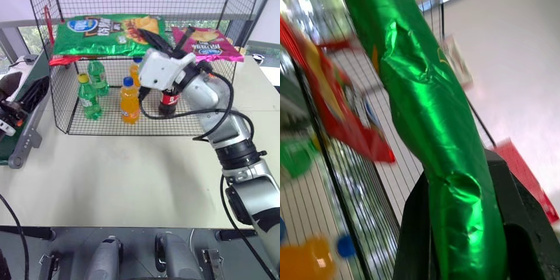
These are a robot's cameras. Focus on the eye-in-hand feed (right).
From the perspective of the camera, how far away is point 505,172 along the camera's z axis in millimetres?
70

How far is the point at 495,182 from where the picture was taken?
66mm

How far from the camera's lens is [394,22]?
0.060m

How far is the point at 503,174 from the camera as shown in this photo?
0.069 metres

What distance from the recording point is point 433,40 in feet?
0.211

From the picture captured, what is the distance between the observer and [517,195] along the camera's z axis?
0.211 ft
